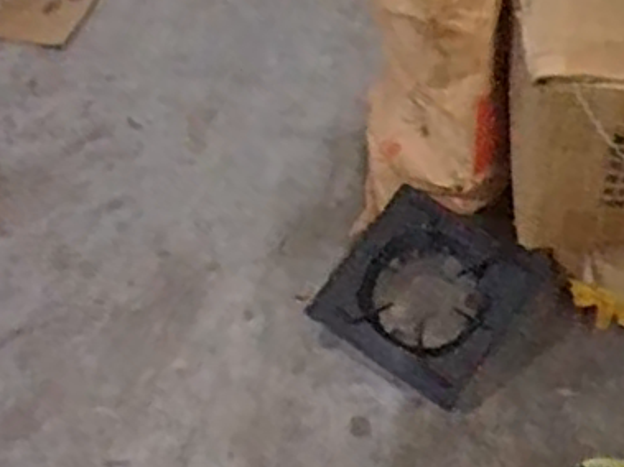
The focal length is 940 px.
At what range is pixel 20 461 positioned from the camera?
4.855 feet

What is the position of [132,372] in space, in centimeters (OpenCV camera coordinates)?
(-29.7, 23.0, 155.2)

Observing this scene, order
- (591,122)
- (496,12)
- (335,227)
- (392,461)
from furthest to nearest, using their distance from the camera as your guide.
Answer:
(335,227) > (392,461) > (496,12) > (591,122)

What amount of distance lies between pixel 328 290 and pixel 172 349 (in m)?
0.281

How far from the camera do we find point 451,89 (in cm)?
134.8

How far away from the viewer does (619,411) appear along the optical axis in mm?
1471

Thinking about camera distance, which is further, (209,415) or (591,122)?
(209,415)

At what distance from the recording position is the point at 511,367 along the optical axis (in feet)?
4.833

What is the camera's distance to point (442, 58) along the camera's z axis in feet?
4.208

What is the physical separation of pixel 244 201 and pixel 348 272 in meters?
0.311

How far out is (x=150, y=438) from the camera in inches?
59.26

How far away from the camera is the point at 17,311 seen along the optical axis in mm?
1613

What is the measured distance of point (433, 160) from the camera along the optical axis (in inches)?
59.35

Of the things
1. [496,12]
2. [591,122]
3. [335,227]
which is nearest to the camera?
[591,122]

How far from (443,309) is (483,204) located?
18.2 cm

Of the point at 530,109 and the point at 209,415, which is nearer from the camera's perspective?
the point at 530,109

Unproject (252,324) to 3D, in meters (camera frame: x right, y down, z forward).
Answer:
(-0.102, 0.157, 1.615)

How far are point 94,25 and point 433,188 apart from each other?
890 millimetres

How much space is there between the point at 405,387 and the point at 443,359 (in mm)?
75

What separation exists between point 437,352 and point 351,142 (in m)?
0.451

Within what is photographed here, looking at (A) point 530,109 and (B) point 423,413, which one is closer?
(A) point 530,109

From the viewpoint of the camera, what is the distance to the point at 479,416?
1.447 m

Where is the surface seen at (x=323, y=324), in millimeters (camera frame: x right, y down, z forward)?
(19, 154, 1581)
